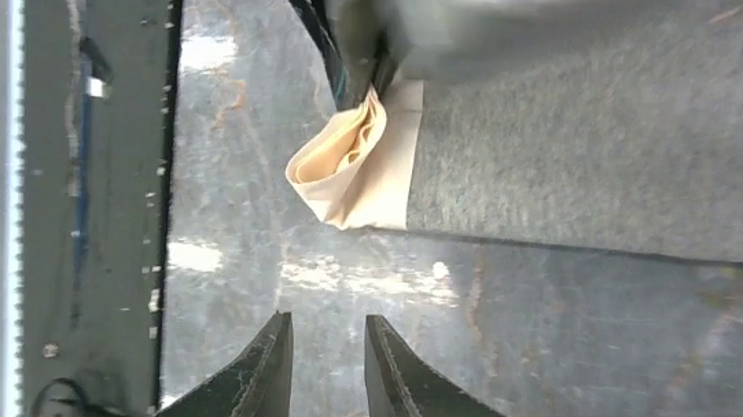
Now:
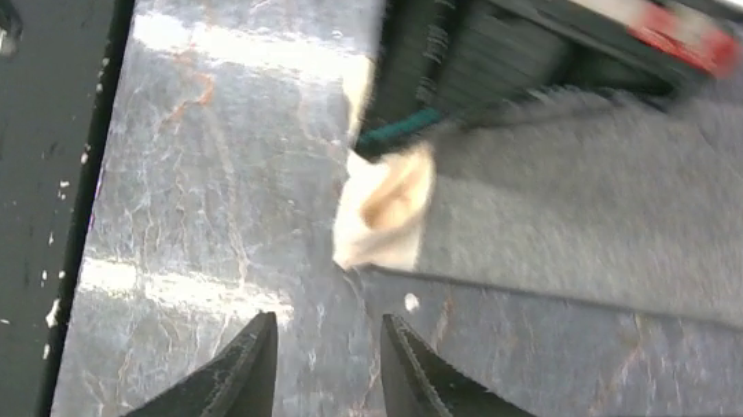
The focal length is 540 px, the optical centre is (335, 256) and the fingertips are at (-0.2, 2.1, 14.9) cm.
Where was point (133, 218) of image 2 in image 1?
[199, 216]
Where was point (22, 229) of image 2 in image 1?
[128, 235]
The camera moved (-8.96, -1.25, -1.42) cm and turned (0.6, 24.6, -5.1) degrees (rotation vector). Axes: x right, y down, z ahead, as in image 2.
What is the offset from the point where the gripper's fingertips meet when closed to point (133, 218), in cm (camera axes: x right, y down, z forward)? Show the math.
Match in image 1: (199, 216)
Lens distortion: small
Corrected for the turn = (199, 216) rotated by (-0.6, -24.6, 5.1) degrees = (-92, 186)
Disparity in x = -92 − 133 = -225 px
Pixels from centre = -92 − 335 = -427 px
Depth = (focal length × move right − pixels from centre × move ahead) / disparity = (540 × (-8.96) − (-427) × (-1.42)) / (-225) = (-4838.4 − 606.34) / (-225) = -5444.74 / (-225) = 24.2 cm
Right of the camera = (x − centre x) × depth / focal length = (133 − 335) × 24.2 / 540 = -9.1 cm
Down from the camera = (y − centre y) × depth / focal length = (218 − 256) × 24.2 / 540 = -1.7 cm
Offset = (right, down, depth) − fingertips = (-9.1, -1.7, 24.2) − (-0.2, 2.1, 14.9) = (-8.9, -3.8, 9.3) cm
Would the fingertips close on that exact spot? no
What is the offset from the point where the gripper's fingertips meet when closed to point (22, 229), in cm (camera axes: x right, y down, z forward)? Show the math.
Match in image 1: (128, 235)
Lens distortion: small
Corrected for the turn = (128, 235) rotated by (-0.6, -24.6, 5.1) degrees = (-211, 198)
Disparity in x = -211 − 22 = -233 px
Pixels from centre = -211 − 335 = -546 px
Depth = (focal length × move right − pixels from centre × move ahead) / disparity = (540 × (-8.96) − (-546) × (-1.42)) / (-233) = (-4838.4 − 775.32) / (-233) = -5613.72 / (-233) = 24.1 cm
Right of the camera = (x − centre x) × depth / focal length = (22 − 335) × 24.1 / 540 = -14.0 cm
Down from the camera = (y − centre y) × depth / focal length = (229 − 256) × 24.1 / 540 = -1.2 cm
Offset = (right, down, depth) − fingertips = (-14.0, -1.2, 24.1) − (-0.2, 2.1, 14.9) = (-13.8, -3.3, 9.2) cm
Would the fingertips close on that exact spot? no
